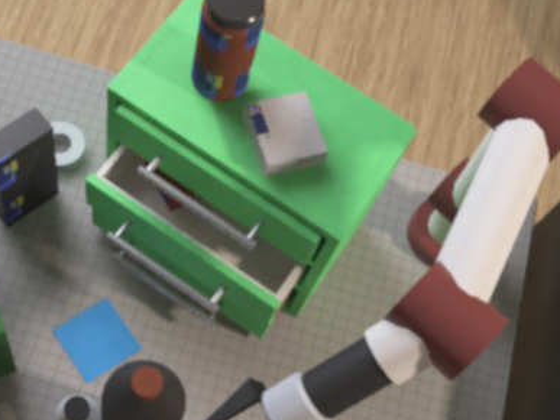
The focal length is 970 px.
Query: Which has the larger distance to the camera, the spot at column 481, row 177 or the spot at column 319, row 355?
Result: The spot at column 319, row 355.
Query: The spot at column 112, row 345 is less than 2000 mm from camera, true?
Result: yep
Query: Check whether the distance from the camera to the box located at column 20, row 167 is below 2000 mm.
Result: yep
Query: Which one is closer to the lens, the spot at column 297, row 160 or the spot at column 313, row 49, in this image?
Result: The spot at column 297, row 160 is closer.
